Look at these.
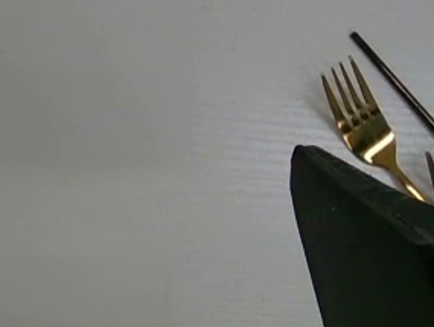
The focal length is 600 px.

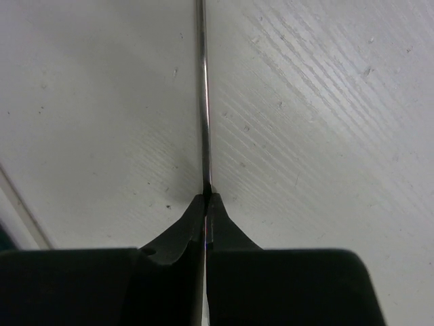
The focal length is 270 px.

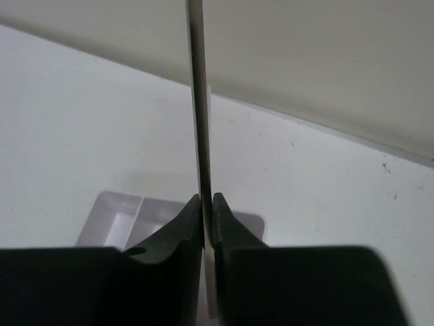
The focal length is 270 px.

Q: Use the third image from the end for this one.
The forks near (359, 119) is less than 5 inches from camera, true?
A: No.
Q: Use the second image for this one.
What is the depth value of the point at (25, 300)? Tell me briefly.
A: It's 1.2 inches away.
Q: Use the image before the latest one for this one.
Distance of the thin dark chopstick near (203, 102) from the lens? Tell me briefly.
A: It's 5.1 inches away.
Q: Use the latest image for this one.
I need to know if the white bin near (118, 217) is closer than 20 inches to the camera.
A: Yes.
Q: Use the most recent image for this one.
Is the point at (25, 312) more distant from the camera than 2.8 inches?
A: No.
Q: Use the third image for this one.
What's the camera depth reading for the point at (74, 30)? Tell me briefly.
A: I'd estimate 15.0 inches.
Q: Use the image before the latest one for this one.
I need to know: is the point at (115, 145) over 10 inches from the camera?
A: No.
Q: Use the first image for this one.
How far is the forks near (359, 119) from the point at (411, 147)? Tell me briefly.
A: Best guess: 1.2 inches.
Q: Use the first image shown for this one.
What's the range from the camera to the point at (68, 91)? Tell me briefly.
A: Estimated at 12.1 inches.
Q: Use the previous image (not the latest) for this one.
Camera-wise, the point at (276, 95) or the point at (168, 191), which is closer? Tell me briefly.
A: The point at (276, 95), I think.
